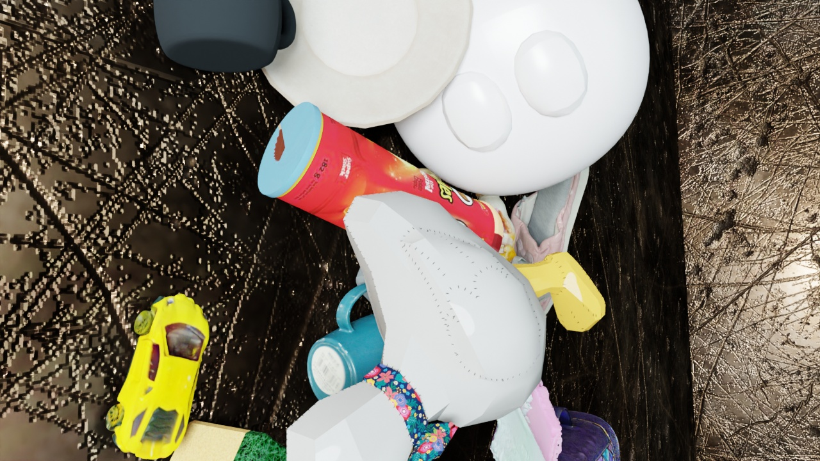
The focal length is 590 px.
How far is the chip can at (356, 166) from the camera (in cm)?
51.9
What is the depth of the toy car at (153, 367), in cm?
38.9
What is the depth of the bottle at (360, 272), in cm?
62.3
